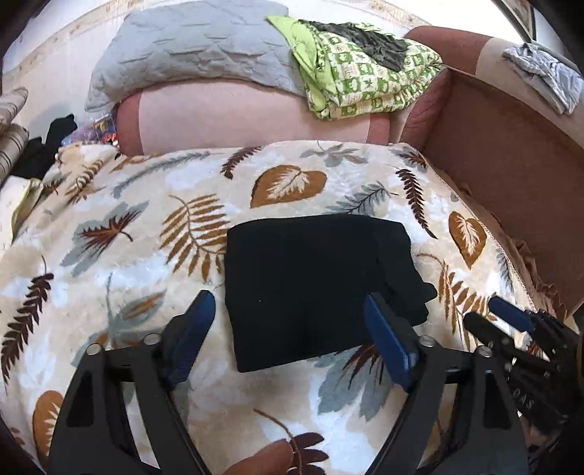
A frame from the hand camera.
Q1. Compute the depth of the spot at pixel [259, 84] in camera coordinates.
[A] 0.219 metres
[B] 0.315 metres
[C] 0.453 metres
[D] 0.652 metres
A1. [C]

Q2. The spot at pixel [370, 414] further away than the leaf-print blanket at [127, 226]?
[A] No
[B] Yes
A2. [A]

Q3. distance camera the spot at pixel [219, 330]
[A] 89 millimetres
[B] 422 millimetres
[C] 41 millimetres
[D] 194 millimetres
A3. [D]

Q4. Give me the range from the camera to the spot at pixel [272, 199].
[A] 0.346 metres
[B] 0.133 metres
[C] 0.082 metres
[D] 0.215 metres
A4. [A]

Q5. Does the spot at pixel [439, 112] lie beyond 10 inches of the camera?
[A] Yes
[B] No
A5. [A]

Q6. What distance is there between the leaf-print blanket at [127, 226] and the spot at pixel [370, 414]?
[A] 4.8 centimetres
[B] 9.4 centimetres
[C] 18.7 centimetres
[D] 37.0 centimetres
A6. [D]

